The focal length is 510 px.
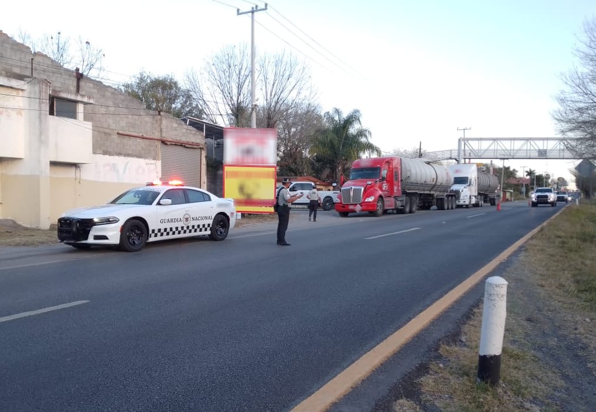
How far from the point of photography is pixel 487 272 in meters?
9.56

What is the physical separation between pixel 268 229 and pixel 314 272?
9.84 metres

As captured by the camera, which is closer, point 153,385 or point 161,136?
point 153,385

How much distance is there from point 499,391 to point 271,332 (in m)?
2.50

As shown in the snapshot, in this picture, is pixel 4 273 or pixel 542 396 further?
pixel 4 273

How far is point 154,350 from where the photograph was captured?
195 inches

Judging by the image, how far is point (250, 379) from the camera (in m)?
4.30

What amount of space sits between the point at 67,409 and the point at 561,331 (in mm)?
5070

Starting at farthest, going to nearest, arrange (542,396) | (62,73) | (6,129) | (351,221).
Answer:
(351,221) > (62,73) > (6,129) > (542,396)

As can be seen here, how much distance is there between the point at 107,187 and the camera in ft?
72.0

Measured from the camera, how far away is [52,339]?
523 centimetres

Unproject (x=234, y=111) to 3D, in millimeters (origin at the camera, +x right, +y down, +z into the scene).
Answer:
(-4887, -7229, 39375)

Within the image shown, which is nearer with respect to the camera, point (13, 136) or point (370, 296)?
point (370, 296)

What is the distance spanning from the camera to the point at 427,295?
766 centimetres

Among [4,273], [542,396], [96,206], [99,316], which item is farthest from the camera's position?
[96,206]

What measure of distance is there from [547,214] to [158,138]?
76.1 ft

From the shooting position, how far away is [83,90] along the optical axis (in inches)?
832

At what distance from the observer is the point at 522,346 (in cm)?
520

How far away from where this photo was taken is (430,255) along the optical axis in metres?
11.7

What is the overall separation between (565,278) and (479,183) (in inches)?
1485

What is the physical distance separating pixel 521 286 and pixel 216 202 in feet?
28.3

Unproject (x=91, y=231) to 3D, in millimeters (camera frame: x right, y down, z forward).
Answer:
(-4507, 559, 11242)

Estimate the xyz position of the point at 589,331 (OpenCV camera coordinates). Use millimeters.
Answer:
(3274, 1408, 5766)
